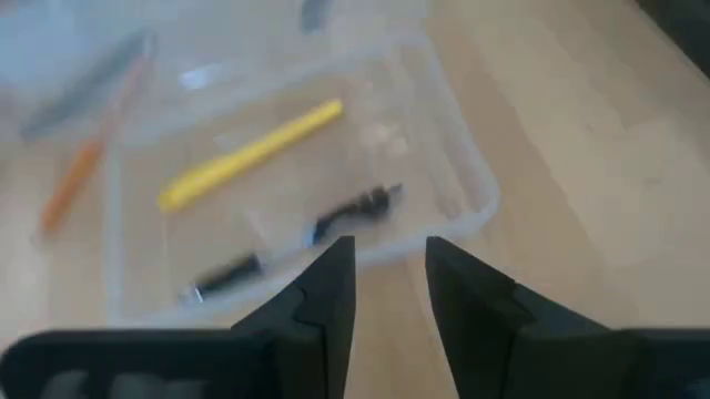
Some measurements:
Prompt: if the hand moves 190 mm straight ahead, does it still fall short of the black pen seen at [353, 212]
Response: Nope

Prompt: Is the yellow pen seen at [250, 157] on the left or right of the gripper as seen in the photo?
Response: Left

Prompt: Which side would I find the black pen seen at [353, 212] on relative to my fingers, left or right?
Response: Left

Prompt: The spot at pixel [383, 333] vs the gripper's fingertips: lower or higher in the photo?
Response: Lower

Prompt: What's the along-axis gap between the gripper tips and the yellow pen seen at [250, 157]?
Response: 5.6 in

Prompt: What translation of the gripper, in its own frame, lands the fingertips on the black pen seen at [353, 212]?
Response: Left by 0.5 in / down by 1.1 in / forward by 4.2 in

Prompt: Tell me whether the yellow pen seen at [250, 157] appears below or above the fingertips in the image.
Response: Above

